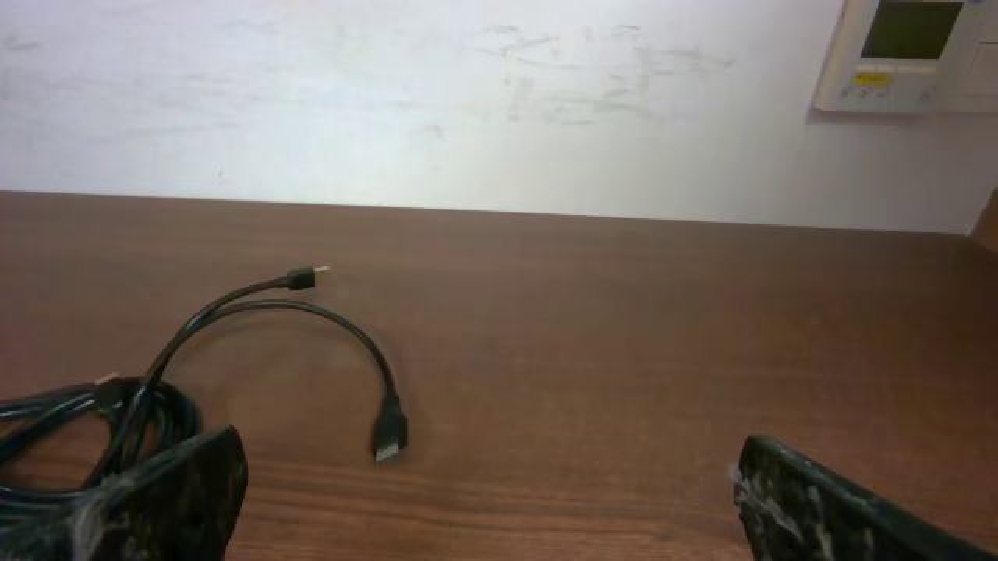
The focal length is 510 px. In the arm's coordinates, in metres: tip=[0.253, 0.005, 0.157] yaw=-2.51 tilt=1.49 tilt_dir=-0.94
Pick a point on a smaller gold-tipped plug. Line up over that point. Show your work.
Smaller gold-tipped plug: at (307, 278)
Where the gripper would land: below the image
Gap right in the image: about -0.165 m
Gap up in the image: about 0.329 m
Image right, in the arm's axes = (cos(yaw), sin(yaw)) = (cos(-2.51), sin(-2.51)) = (-0.807, -0.590)
Image up, in the arm's axes = (-sin(yaw), cos(yaw)) = (0.590, -0.807)
Move = gap right * image right + gap up * image up = -0.165 * (-0.807, -0.590) + 0.329 * (0.590, -0.807) = (0.327, -0.168) m
Target = tip + move = (0.253, 0.005) + (0.327, -0.168) = (0.580, -0.163) m
Distance to move = sqrt(0.327^2 + (-0.168)^2) = 0.368 m
Lined up before moving (within 0.02 m)? 0.368 >= 0.02, so no
